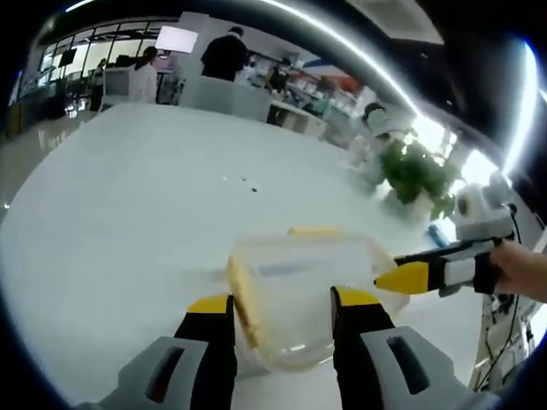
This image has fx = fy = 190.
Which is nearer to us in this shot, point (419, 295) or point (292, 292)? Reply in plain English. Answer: Point (292, 292), by the look of it.
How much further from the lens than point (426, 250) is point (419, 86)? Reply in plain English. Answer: 222.5 cm farther.
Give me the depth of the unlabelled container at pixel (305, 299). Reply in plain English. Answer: Roughly 16.7 cm.
